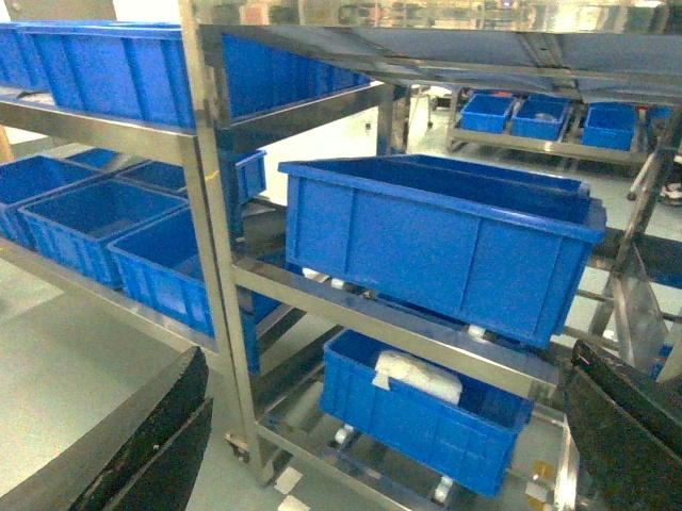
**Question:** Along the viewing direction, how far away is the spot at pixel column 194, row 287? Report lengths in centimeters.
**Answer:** 96.4

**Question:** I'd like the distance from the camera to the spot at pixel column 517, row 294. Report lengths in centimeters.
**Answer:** 55.8

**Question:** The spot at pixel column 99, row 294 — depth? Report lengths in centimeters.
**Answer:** 117.2

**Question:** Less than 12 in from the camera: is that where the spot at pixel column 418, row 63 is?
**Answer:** nope

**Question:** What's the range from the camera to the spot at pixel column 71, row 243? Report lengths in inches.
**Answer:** 47.0

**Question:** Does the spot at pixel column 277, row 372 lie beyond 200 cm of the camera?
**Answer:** nope

